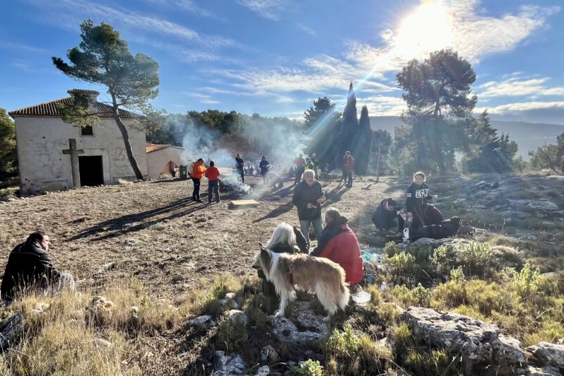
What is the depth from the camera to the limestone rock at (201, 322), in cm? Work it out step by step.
Edges: (189, 321), (215, 322)
True size across the line of sight ≈ 34.1 cm
Size in the image = sqrt((215 - 189)^2 + (322 - 321)^2) = 26 px
Focal length ≈ 280 px
Distance = focal length * true size / size in the image = 280 * 34.1 / 26 = 367.2 cm
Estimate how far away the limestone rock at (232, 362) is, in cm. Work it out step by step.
Edges: (215, 360), (245, 366)
True size across the line of sight ≈ 31.2 cm
Size in the image = sqrt((245 - 215)^2 + (366 - 360)^2) = 31 px
Distance = focal length * true size / size in the image = 280 * 31.2 / 31 = 281.8 cm
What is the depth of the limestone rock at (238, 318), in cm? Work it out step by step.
Edges: (227, 313), (248, 319)
True size across the line of sight ≈ 27.9 cm
Size in the image = sqrt((248 - 227)^2 + (319 - 313)^2) = 22 px
Distance = focal length * true size / size in the image = 280 * 27.9 / 22 = 355.1 cm
